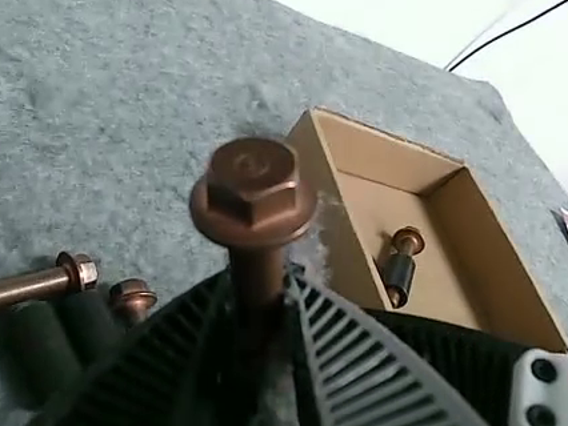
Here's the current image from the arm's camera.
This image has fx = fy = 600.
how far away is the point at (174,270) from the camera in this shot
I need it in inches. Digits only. 11.0
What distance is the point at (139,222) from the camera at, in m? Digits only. 0.286
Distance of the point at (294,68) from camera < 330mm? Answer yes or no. no
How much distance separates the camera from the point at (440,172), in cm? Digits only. 45.6
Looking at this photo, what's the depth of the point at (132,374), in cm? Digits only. 9.8
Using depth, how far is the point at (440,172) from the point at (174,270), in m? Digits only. 0.252
